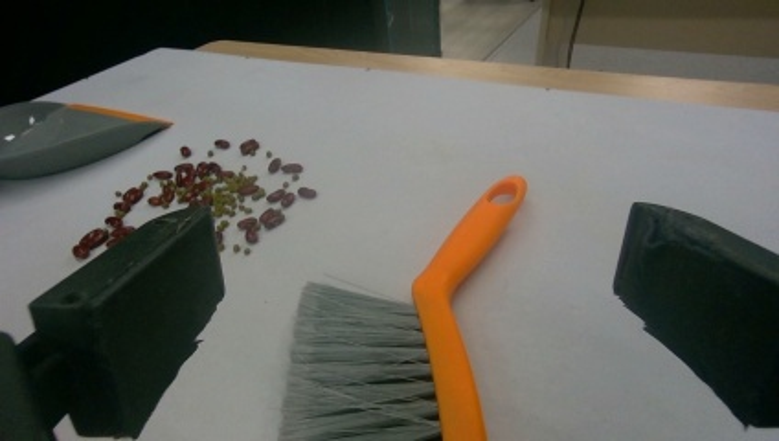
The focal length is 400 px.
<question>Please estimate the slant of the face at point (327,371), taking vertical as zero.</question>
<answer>90°.</answer>
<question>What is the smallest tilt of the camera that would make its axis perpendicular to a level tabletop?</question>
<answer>49°.</answer>
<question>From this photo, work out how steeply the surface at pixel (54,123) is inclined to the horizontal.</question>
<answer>6°.</answer>
